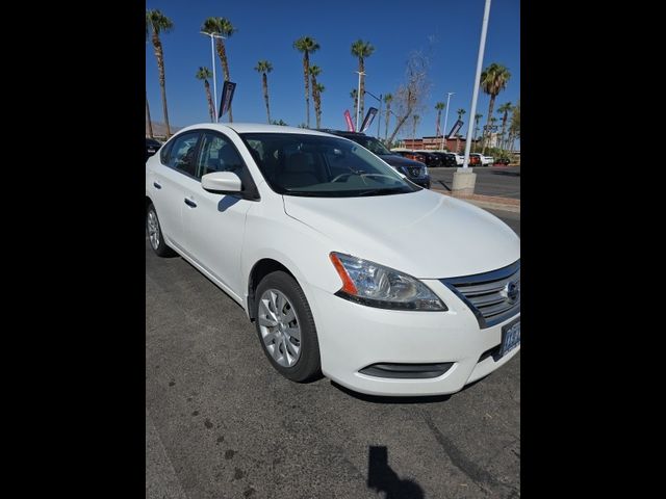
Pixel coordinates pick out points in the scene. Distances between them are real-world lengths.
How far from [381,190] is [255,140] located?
3.42 ft

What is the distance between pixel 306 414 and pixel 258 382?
0.39 meters

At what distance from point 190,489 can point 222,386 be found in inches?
25.7

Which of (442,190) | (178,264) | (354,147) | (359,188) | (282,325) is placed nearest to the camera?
(282,325)

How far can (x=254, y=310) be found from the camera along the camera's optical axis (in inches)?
89.0

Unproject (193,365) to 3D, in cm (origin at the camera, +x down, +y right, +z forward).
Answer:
(74, -89, 223)

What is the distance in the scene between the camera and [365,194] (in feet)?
8.15

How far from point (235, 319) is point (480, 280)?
190cm

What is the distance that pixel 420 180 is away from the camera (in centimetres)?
938

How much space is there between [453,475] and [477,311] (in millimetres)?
733

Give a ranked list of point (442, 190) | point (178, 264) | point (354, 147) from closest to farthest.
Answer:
point (354, 147)
point (178, 264)
point (442, 190)

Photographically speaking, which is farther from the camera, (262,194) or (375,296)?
(262,194)

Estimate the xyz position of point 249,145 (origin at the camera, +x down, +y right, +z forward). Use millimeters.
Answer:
(-780, -625, 2617)

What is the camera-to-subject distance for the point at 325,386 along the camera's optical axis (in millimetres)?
2092

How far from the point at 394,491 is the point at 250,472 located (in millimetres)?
622

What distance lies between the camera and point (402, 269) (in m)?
1.64

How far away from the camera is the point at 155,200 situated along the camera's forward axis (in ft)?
12.0

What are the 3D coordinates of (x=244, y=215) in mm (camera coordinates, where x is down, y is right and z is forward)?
(-219, -577, 2273)

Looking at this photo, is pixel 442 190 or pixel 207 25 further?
pixel 207 25

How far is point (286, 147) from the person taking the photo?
9.18 ft

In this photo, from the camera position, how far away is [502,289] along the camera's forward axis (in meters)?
1.79

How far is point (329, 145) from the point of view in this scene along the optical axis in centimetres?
313

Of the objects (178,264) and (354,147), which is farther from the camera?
(178,264)
